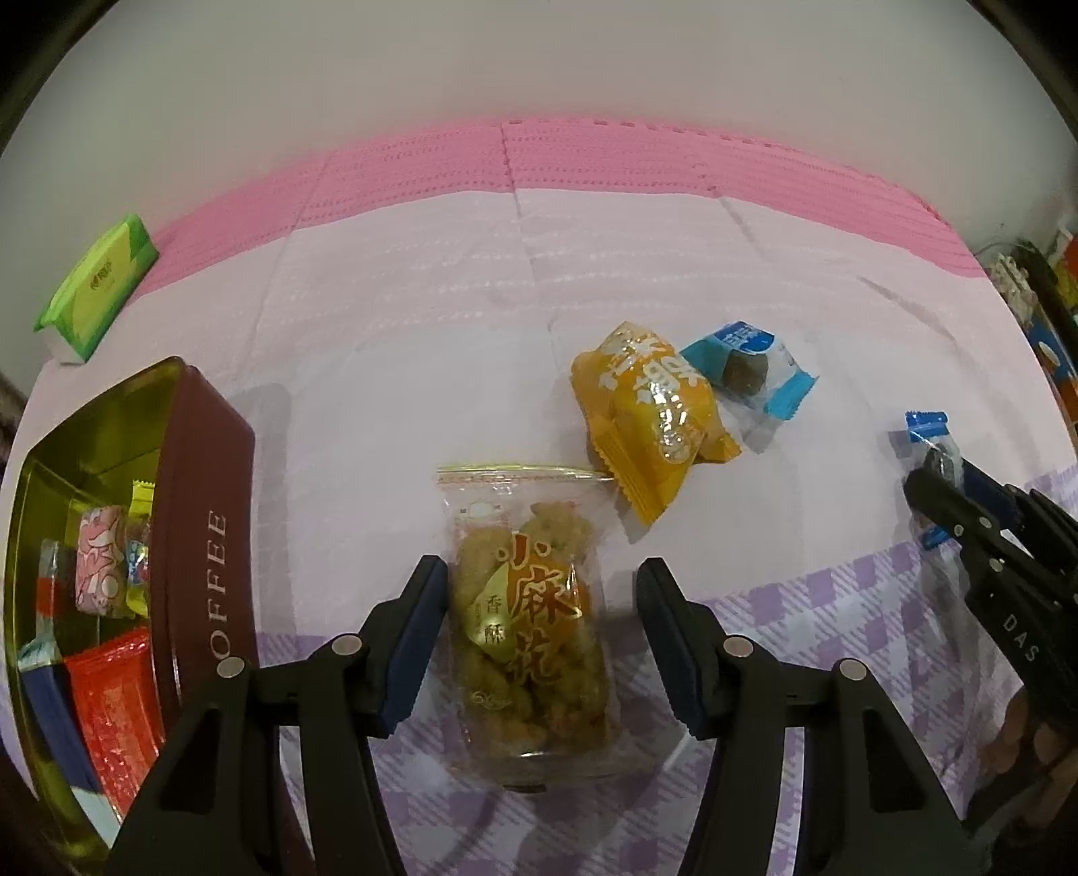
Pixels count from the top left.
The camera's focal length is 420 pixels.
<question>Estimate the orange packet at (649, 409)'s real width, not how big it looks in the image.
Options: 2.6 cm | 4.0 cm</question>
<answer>4.0 cm</answer>
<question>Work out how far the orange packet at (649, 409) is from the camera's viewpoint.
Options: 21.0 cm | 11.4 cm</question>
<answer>11.4 cm</answer>
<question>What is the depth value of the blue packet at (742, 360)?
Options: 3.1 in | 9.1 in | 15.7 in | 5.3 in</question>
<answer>5.3 in</answer>
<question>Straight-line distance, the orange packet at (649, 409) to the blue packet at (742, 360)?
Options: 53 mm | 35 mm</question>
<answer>53 mm</answer>
